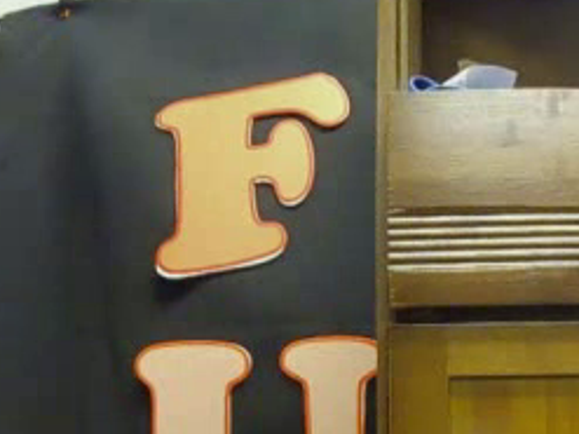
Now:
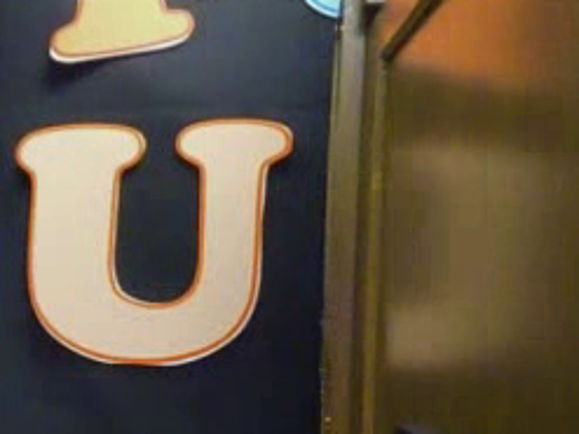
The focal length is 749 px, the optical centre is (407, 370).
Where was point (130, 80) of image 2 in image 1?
[232, 295]
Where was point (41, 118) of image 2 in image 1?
[154, 333]
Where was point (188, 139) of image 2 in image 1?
[290, 356]
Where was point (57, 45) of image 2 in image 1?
[162, 261]
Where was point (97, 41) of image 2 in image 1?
[198, 256]
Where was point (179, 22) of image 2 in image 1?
[272, 235]
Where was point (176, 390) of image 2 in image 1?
out of view
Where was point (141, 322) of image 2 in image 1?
out of view
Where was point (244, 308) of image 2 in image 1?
out of view
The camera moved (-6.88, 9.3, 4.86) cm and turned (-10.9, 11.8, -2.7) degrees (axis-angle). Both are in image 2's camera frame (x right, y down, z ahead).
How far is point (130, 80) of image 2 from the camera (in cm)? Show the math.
In image 1: (232, 295)
Lens distortion: too large to triangulate
Estimated depth ≈ 80.9 cm
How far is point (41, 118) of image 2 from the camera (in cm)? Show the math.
In image 1: (154, 333)
Lens distortion: too large to triangulate
Estimated depth ≈ 80.2 cm
